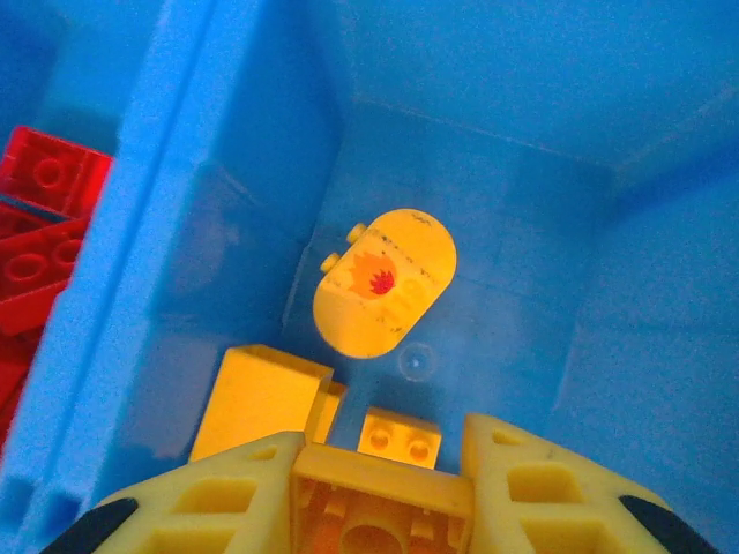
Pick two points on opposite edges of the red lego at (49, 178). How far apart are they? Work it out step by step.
Physical size ≈ 3.1 cm
Edge pixels: (40, 206), (63, 141)
Size in the image = √((63 - 40)² + (206 - 141)²) = 69 px
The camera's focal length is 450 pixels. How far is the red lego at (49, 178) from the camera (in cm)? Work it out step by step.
Distance = focal length · physical size / size in the image = 450 · 3.1 / 69 = 20.2 cm
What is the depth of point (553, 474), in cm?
7.0
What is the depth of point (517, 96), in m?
0.175
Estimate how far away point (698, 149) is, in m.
0.149
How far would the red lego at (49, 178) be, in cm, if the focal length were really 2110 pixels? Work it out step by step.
Distance = focal length · physical size / size in the image = 2110 · 3.1 / 69 = 94.8 cm
